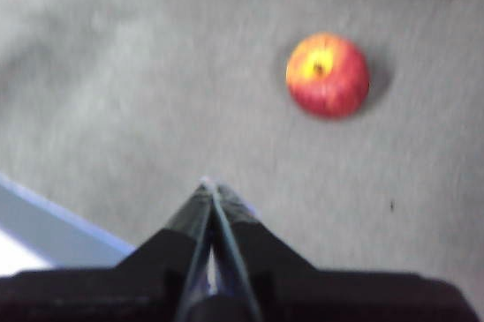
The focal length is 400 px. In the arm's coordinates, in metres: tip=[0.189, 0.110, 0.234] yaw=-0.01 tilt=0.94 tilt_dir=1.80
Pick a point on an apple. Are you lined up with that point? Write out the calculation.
Apple: at (326, 68)
Where the gripper would land if lowered straight down: (296, 286)
Gap right in the image ≈ 0.049 m
Gap up in the image ≈ 0.159 m
Image right, in the arm's axes = (cos(yaw), sin(yaw)) = (cos(-0.01), sin(-0.01)) = (1.000, -0.010)
Image up, in the arm's axes = (-sin(yaw), cos(yaw)) = (0.010, 1.000)
Move = gap right × image right + gap up × image up = 0.049 × (1.000, -0.010) + 0.159 × (0.010, 1.000) = (0.051, 0.159) m
New position = tip + move = (0.189, 0.110) + (0.051, 0.159) = (0.240, 0.269) m
Distance to move = √(0.051² + 0.159²) = 0.167 m
Lined up (within 0.02 m)? 0.167 ≥ 0.02, so no
